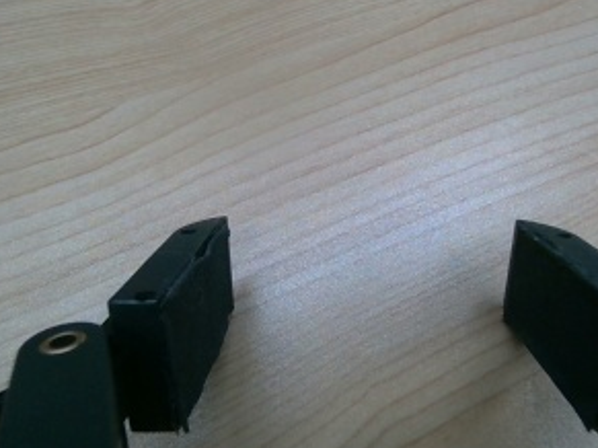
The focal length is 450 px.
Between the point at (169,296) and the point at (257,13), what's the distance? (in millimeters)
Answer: 128 mm.
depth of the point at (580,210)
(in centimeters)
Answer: 11.5 cm.
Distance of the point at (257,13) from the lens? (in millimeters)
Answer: 162 mm.
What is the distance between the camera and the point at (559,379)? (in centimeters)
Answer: 7.0 cm.
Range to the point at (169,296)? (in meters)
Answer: 0.068 m.
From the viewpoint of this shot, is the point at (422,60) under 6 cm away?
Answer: Nope.
